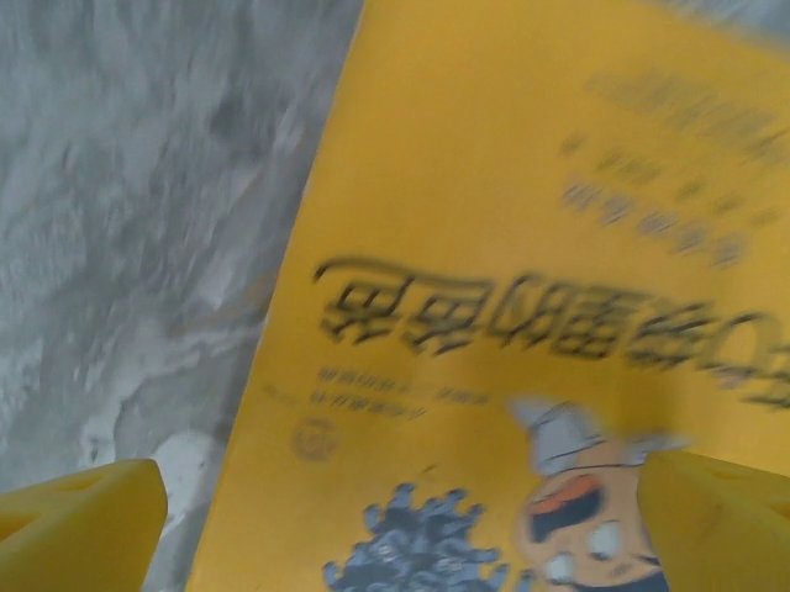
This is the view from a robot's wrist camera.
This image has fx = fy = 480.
(1) How far is the yellow booklet @ column 494, row 247 from my fingertips?
Solution: 5.8 cm away.
